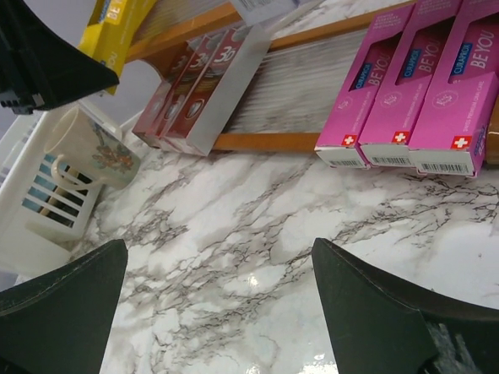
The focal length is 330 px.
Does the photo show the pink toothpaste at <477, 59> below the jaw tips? No.
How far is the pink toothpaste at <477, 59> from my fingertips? Around 231 mm.
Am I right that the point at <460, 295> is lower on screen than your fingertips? Yes.
